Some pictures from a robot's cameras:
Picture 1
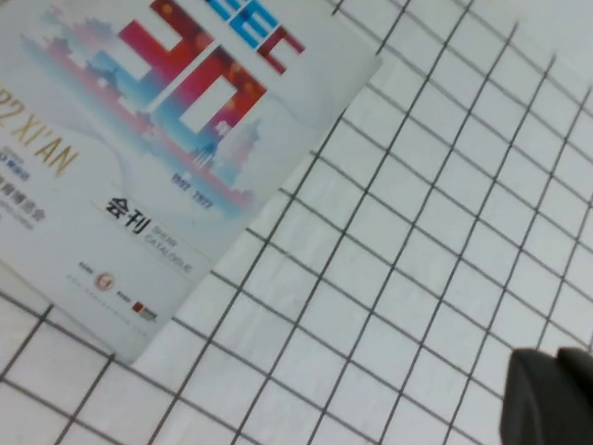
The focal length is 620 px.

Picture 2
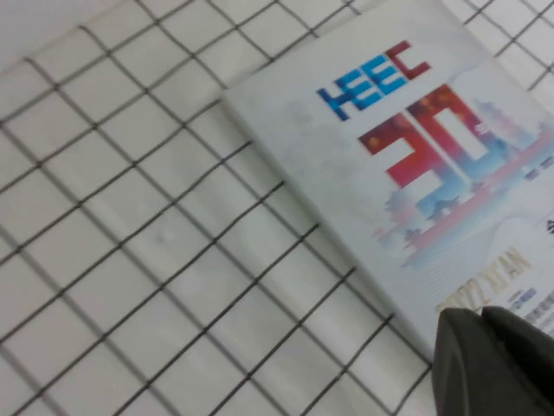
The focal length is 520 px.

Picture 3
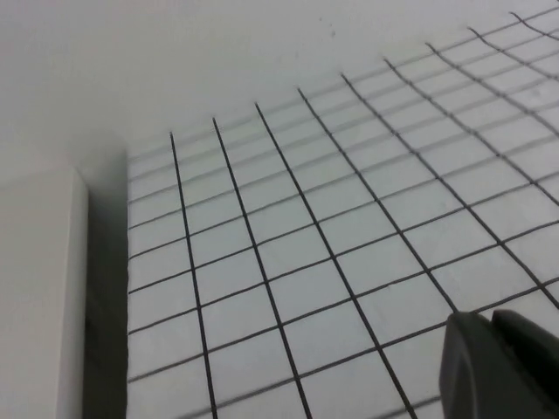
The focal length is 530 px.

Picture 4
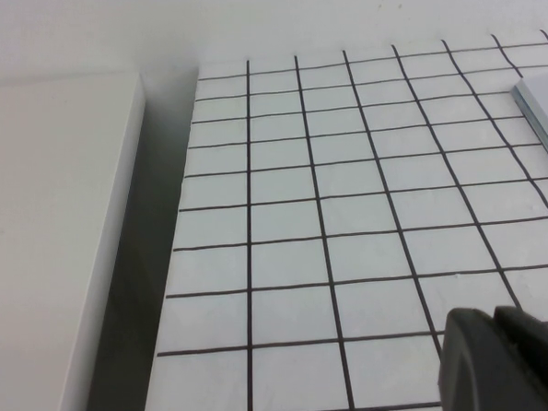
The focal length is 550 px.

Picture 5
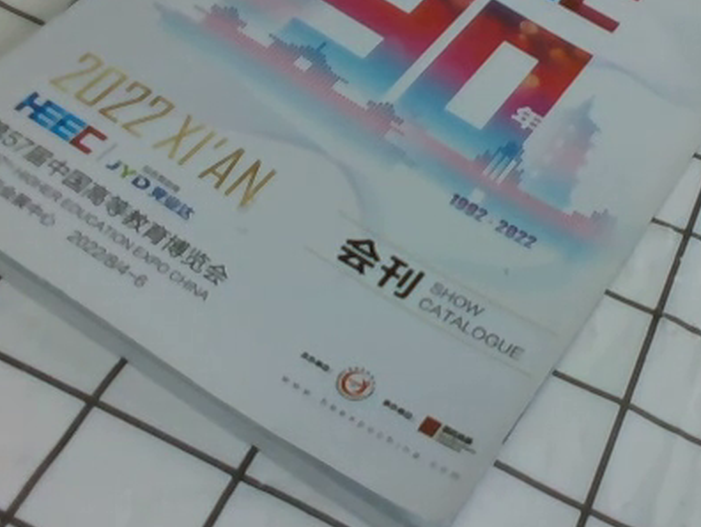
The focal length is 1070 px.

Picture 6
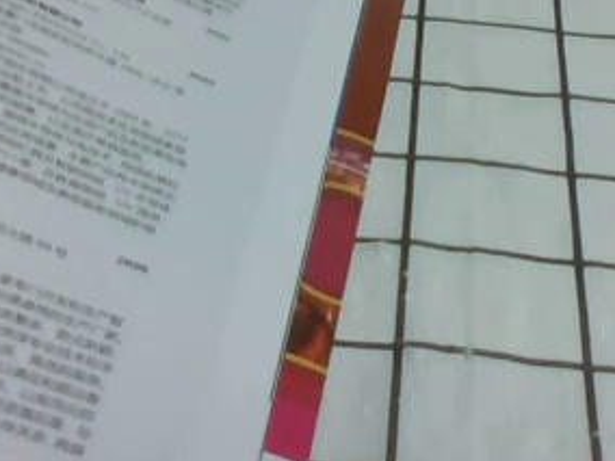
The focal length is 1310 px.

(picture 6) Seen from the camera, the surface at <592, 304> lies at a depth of 35.2 cm.
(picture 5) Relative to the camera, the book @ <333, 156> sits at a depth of 38.0 cm.
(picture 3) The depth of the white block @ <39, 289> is 44.6 cm.
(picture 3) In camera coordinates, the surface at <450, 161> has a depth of 42.5 cm.
